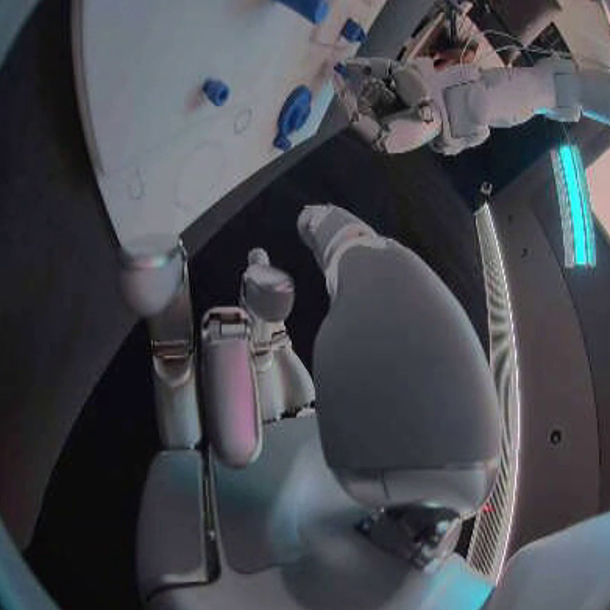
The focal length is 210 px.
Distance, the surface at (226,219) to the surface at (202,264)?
Roughly 72 mm.
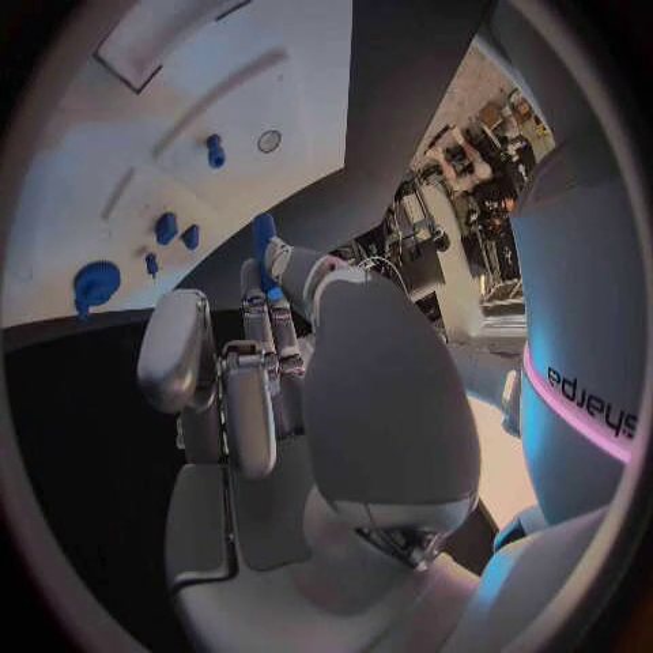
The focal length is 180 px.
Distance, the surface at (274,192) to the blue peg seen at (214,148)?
Roughly 117 mm.
